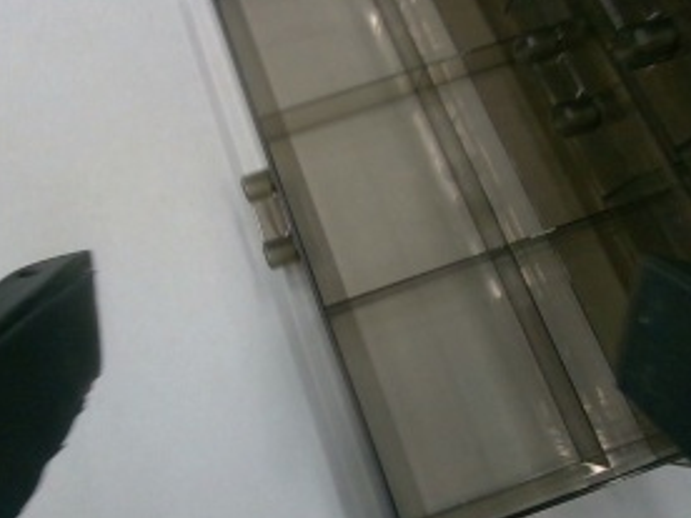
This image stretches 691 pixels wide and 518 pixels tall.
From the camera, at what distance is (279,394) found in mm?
186

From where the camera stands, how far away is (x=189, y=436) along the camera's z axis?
0.592 feet

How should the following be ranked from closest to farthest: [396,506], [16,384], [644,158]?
[16,384] < [644,158] < [396,506]

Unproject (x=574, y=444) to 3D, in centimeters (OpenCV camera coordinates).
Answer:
(7.5, 6.1, 18.8)

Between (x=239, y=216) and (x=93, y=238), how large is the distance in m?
0.055

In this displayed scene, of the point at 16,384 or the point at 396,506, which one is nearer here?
the point at 16,384

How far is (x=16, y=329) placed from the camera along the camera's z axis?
0.064 meters

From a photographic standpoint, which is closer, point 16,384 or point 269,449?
point 16,384

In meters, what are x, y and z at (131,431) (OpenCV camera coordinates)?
(-0.072, 0.058, 0.180)

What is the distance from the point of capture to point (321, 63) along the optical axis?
219mm

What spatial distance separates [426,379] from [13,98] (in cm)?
19.4

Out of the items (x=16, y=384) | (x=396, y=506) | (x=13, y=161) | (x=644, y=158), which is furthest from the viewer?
(x=13, y=161)

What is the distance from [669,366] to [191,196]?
0.536 ft

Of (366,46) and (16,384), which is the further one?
(366,46)

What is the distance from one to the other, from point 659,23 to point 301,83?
5.02 inches

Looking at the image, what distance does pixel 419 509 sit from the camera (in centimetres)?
18.0

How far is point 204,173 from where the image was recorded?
204mm

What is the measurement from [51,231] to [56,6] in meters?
0.102

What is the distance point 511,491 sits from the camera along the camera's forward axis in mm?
183

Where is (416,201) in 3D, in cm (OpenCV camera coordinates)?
(2.6, -2.2, 20.6)

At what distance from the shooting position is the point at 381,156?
210mm

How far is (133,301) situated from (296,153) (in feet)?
0.269

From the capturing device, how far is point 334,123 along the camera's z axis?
0.213 metres
